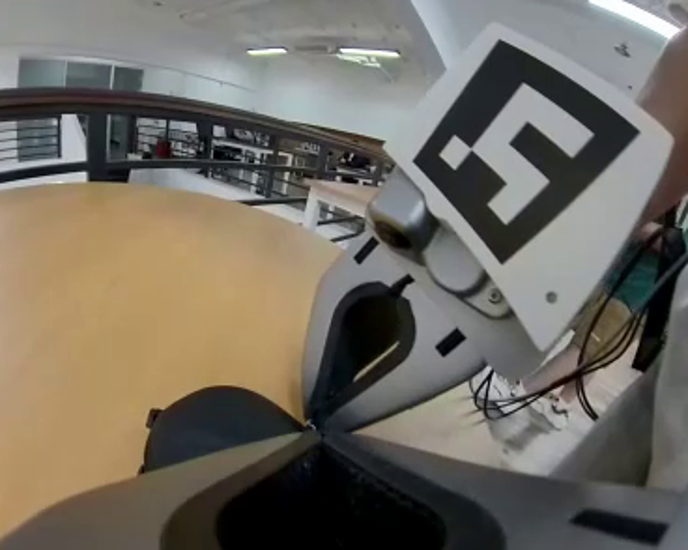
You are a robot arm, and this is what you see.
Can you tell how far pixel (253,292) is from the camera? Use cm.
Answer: It's roughly 30.6 cm from the lens.
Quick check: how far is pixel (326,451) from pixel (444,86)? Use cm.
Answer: approx 13.8 cm
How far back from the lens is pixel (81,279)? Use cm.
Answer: 22.2 cm.
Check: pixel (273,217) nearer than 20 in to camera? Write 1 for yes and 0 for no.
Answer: 0
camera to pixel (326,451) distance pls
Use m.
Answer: It's roughly 0.093 m from the lens.
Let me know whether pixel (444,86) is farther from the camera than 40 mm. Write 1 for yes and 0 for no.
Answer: 1
